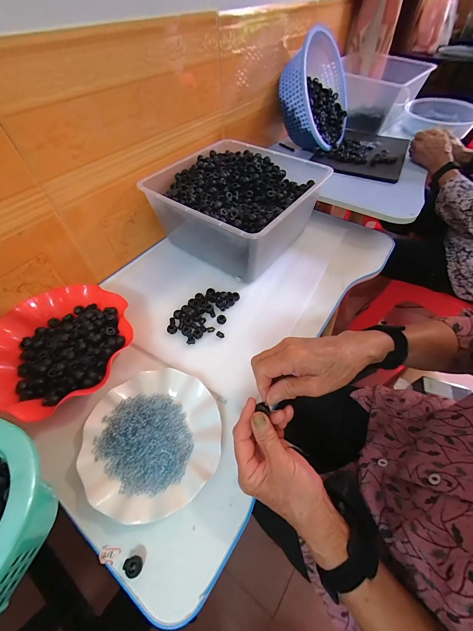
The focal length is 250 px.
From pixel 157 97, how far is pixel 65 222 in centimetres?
29.2

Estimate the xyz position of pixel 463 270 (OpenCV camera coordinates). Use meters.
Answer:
(0.585, -0.117, 0.643)

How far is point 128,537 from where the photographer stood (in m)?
0.29

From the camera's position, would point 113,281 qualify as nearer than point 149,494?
No

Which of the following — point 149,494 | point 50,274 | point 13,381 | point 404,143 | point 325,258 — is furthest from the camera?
point 404,143

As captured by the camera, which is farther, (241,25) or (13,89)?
(241,25)

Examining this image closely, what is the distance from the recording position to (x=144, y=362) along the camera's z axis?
17.07 inches

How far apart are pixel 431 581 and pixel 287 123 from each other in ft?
3.16

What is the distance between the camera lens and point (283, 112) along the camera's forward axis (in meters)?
0.73

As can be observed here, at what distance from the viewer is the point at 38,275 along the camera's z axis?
1.438 ft

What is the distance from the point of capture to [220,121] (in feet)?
2.10

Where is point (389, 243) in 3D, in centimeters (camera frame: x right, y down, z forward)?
(37.7, -17.8, 61.7)

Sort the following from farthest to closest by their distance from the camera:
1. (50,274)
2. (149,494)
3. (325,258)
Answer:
(325,258) → (50,274) → (149,494)

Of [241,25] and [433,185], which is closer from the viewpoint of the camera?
[241,25]

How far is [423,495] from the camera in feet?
0.92

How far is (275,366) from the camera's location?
0.905ft

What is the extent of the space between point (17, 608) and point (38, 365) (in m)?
0.32

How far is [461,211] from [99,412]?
2.894 feet

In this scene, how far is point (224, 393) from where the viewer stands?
15.20 inches

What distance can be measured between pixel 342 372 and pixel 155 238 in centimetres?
52.6

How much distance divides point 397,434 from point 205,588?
317mm

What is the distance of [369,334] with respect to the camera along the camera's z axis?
0.30 m

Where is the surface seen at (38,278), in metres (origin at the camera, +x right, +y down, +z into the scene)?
(-0.349, -0.065, 0.440)
